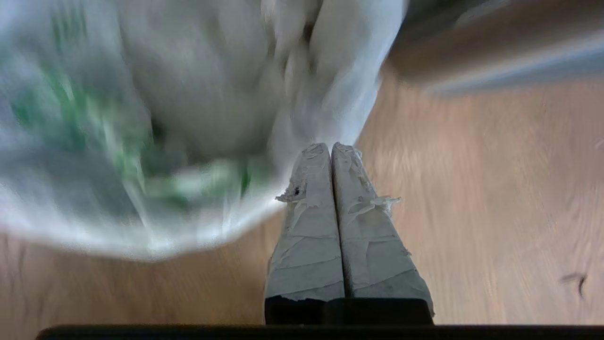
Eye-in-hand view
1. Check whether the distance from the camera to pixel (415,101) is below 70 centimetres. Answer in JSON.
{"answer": true}
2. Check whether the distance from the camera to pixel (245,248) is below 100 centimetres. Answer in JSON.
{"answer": true}
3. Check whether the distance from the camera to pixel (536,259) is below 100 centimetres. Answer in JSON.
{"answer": true}
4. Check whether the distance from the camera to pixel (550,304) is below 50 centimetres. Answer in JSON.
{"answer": false}
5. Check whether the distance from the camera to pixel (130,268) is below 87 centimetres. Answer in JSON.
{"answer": true}
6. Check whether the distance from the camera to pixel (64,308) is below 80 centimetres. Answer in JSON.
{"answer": true}
